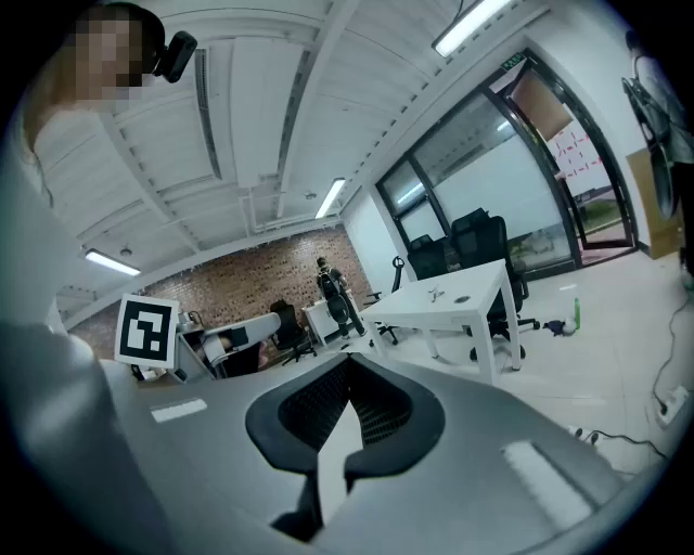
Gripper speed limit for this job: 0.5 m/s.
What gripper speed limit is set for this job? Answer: 0.5 m/s
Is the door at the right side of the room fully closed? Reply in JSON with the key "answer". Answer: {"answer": "no"}
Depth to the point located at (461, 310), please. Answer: 0.50 m
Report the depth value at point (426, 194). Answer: 2.43 m
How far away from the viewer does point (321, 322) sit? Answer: 3.11 m
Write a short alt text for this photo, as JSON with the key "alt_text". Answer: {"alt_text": "Fisheye view of an office with white tables, black chairs, a brick-patterned wall and a gripper in the foreground"}
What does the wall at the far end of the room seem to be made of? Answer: It seems to be made of brownish brick.
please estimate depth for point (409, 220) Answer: 2.97 m
